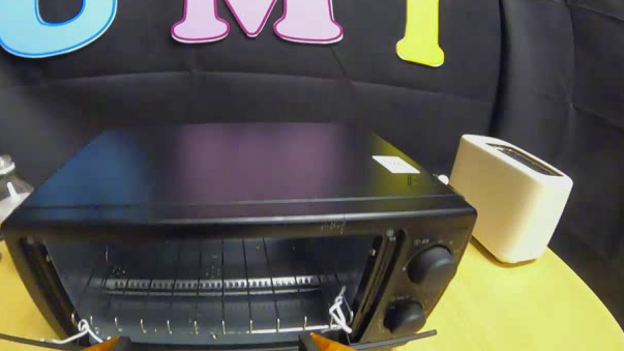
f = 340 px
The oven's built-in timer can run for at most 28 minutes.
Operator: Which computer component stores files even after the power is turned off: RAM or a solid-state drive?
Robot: A solid-state drive
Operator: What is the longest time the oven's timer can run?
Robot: 28 minutes
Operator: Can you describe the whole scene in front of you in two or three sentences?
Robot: A black toaster oven with two dark knobs and a wire rack inside stands open on a yellowish table, with a white toaster to its right. Behind them hangs a dark, creased backdrop with colorful cutout shapes along the top. Parts of your gripper, with orange areas, show at the bottom edge.
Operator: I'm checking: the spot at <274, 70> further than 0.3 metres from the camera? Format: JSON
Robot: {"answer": true}
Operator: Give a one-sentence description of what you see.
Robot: A black toaster oven with its front open sits on a yellowish table next to a white toaster, in front of a dark cloth backdrop.
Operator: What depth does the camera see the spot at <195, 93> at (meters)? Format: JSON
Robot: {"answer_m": 0.63}
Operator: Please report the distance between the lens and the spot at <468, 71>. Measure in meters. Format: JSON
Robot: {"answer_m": 0.81}
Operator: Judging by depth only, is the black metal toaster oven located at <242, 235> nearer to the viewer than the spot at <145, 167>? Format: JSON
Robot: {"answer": true}
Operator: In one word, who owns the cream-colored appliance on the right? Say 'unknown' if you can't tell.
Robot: Unknown
